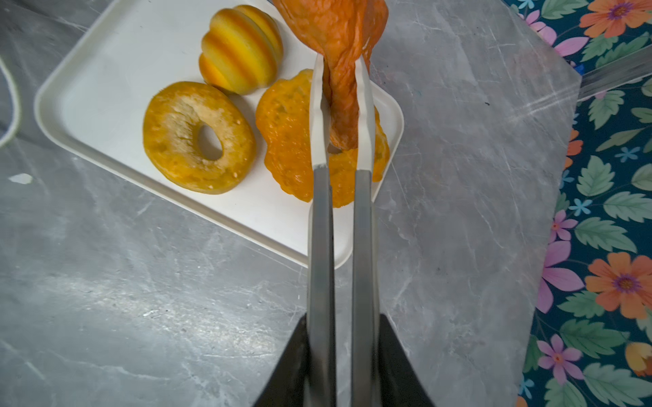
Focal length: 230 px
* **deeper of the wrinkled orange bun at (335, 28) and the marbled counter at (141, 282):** marbled counter
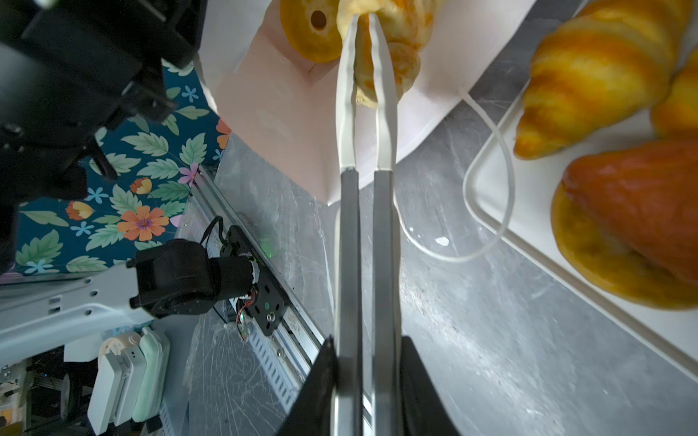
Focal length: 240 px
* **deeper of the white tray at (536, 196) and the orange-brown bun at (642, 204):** white tray
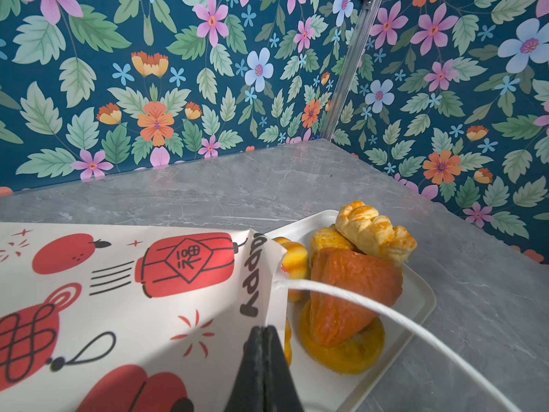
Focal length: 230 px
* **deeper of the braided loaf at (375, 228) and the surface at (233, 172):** surface at (233, 172)
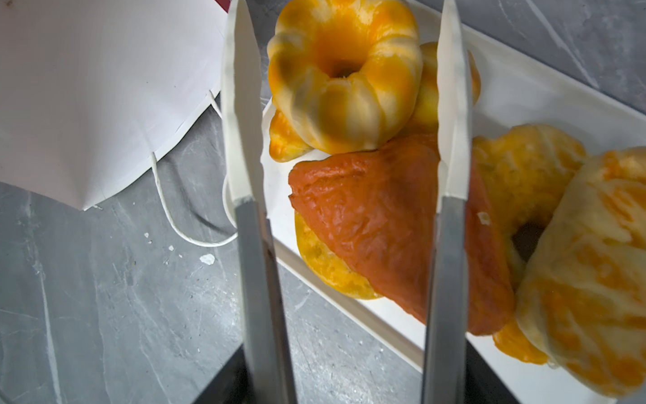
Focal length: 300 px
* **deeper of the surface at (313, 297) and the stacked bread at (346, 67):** surface at (313, 297)
